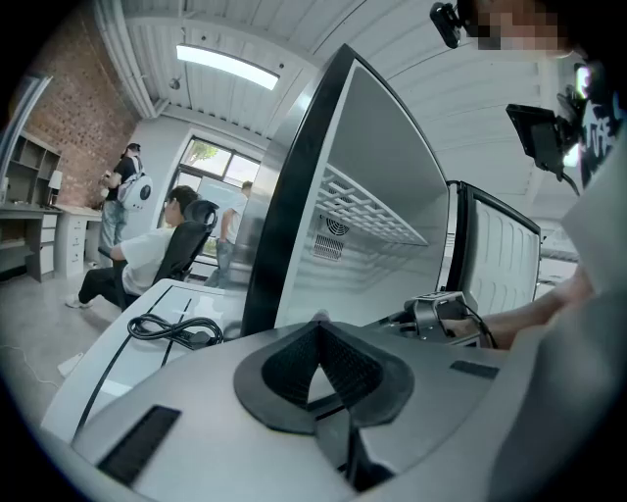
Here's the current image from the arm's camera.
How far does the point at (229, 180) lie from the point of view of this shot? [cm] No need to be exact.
268 cm
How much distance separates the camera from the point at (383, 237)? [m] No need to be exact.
0.40 m
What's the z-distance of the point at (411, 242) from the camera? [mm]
348 mm
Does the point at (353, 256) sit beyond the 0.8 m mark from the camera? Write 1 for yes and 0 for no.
0
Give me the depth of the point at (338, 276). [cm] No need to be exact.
41 cm
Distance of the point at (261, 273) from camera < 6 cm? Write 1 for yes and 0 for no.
0
